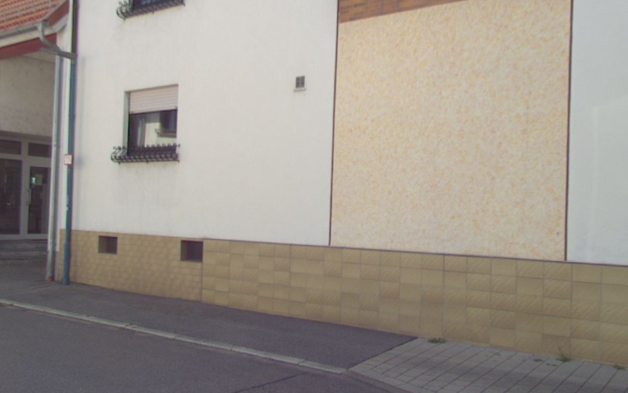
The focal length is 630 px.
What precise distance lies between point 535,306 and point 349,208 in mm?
2750

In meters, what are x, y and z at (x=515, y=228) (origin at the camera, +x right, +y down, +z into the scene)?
(2.36, 0.36, 7.41)

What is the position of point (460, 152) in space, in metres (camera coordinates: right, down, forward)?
(1.82, -0.53, 7.83)

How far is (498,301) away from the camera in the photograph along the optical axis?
7.44 metres

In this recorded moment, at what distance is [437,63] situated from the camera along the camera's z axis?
807 cm

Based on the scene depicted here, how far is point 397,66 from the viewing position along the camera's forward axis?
8365 mm

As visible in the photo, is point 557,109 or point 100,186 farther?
point 100,186

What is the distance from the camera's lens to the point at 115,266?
37.9 ft

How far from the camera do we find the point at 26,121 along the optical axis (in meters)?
16.0

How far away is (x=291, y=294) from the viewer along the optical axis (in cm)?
915

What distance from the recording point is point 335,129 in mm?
8922

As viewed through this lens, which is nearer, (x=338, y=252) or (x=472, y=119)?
(x=472, y=119)

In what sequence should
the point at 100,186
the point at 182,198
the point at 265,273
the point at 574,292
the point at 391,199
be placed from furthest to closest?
the point at 100,186 → the point at 182,198 → the point at 265,273 → the point at 391,199 → the point at 574,292

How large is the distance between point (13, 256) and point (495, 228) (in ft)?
42.6

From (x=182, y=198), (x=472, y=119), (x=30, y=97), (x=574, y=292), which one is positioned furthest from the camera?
(x=30, y=97)

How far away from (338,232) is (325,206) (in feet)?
1.36

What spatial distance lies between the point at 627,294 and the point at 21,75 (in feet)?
48.2

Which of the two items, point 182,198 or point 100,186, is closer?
point 182,198

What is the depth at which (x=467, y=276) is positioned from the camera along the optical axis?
7.68 metres

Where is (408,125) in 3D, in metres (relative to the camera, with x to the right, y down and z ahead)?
(1.23, -0.89, 8.26)

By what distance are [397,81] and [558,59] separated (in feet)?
6.64

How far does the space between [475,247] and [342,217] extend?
1946 millimetres

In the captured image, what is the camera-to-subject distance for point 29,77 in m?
16.0
